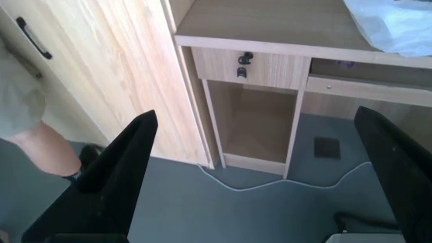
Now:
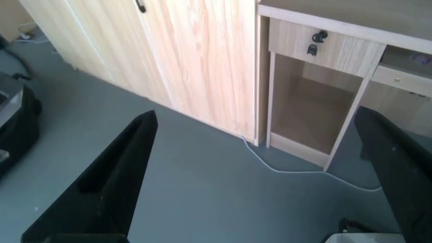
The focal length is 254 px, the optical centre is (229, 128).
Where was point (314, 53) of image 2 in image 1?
[244, 75]
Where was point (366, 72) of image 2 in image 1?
[299, 85]
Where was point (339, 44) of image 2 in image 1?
[266, 63]
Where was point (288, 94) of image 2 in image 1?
[232, 110]
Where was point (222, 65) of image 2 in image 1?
[154, 99]
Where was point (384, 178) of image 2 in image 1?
on the gripper
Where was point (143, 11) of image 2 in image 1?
[49, 57]
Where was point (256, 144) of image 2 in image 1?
[212, 167]
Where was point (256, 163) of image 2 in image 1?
[215, 187]
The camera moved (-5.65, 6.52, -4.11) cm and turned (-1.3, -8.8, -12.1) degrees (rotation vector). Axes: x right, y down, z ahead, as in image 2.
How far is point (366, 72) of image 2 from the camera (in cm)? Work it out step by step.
In image 1: (299, 85)
Lens distortion: small
Corrected for the turn = (299, 85) rotated by (1.3, 8.8, 12.1) degrees = (352, 97)
Shift in y = 97 - 72 = 25 px
Pixels from centre = 97 - 128 = -31 px
Depth = (focal length * move down - pixels from centre * move ahead) / shift = (254 * 6.52 - (-31) * (-4.11)) / 25 = (1656.08 - 127.41) / 25 = 1528.67 / 25 = 61.1 cm
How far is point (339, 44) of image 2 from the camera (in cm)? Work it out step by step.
In image 1: (266, 63)
Lens distortion: small
Corrected for the turn = (266, 63) rotated by (1.3, 8.8, 12.1) degrees = (321, 68)
Shift in y = 68 - 44 = 24 px
Pixels from centre = 68 - 128 = -60 px
Depth = (focal length * move down - pixels from centre * move ahead) / shift = (254 * 6.52 - (-60) * (-4.11)) / 24 = (1656.08 - 246.6) / 24 = 1409.48 / 24 = 58.7 cm
